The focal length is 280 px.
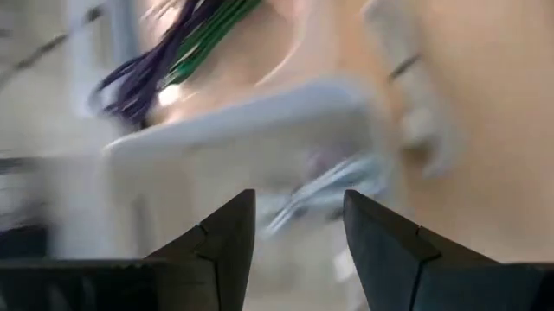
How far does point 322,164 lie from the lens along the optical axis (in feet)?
0.663

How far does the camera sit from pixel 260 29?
227 millimetres

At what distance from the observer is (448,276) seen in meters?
0.052

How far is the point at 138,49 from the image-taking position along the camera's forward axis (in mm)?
266

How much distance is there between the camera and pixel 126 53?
25.2 centimetres

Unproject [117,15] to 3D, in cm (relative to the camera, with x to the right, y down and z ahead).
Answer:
(-14.3, -12.7, 24.5)

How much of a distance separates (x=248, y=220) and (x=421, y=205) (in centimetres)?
13.8

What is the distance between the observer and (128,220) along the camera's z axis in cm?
21.8

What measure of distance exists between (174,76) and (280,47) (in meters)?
0.098

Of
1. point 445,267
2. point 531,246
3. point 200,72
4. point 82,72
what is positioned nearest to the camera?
point 445,267

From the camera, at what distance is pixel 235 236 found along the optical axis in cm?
6.9

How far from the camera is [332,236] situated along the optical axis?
20.3cm

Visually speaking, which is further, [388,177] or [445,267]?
[388,177]

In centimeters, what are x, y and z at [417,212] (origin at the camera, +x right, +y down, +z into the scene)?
(8.9, 3.5, 17.8)

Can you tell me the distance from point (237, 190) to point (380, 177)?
0.117 metres

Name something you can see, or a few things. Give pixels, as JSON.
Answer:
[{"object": "whitish cable", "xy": [320, 194]}]

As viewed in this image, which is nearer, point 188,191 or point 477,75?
point 477,75

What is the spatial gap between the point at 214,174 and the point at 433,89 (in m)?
0.179
